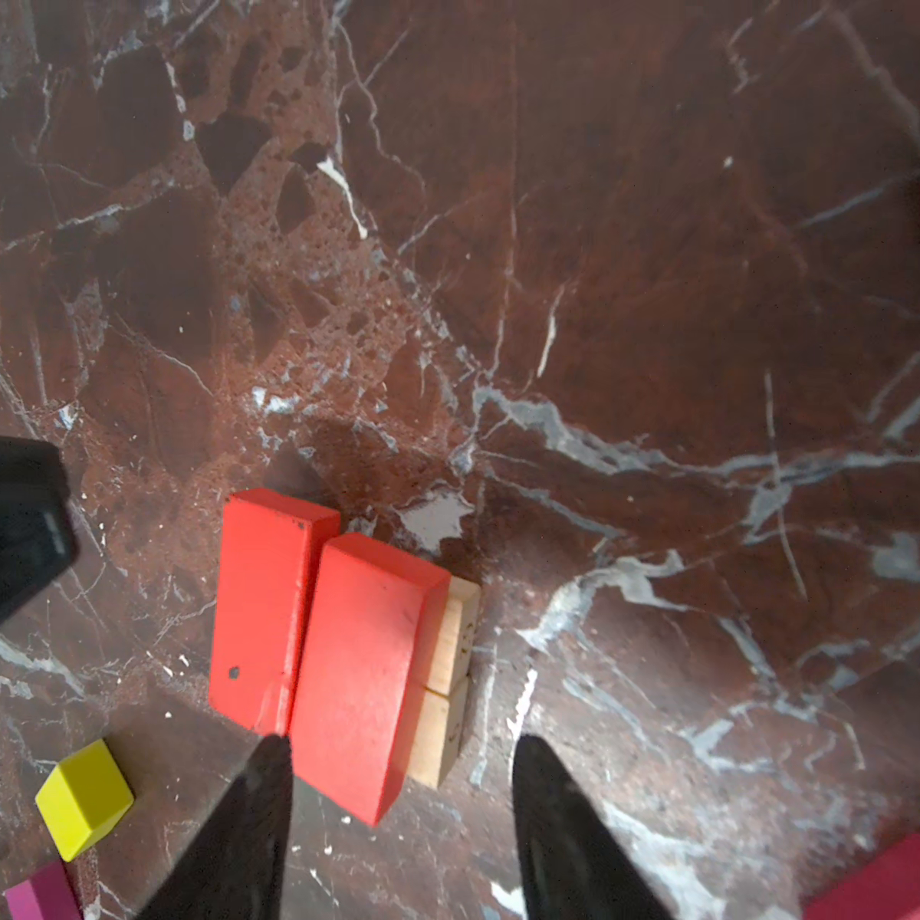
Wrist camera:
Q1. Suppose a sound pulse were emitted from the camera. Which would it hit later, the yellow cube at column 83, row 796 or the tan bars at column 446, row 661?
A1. the yellow cube

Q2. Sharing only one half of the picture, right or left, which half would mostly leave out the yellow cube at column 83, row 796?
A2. right

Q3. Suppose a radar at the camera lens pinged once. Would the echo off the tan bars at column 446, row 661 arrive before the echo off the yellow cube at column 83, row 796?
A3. yes

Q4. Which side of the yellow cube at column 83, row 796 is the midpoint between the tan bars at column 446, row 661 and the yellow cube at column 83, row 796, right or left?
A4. right

